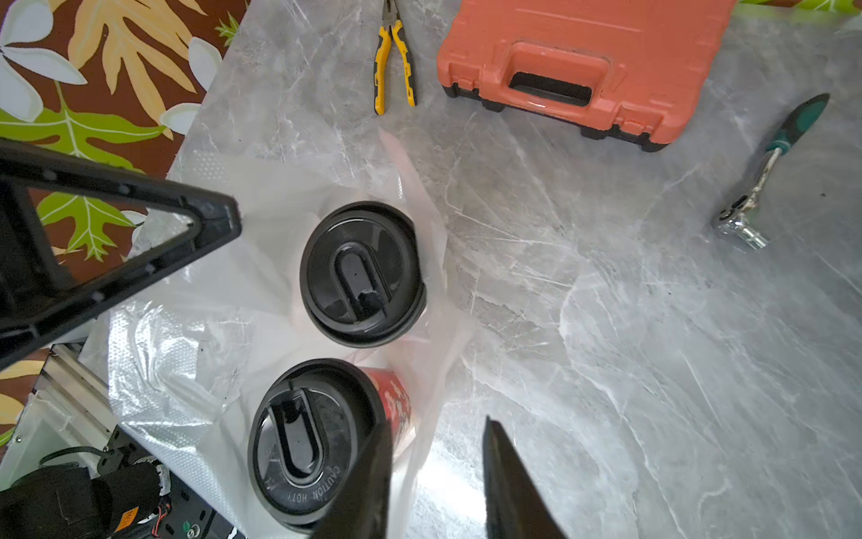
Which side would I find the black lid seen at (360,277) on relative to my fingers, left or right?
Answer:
Left
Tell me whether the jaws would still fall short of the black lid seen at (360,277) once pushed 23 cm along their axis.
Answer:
No
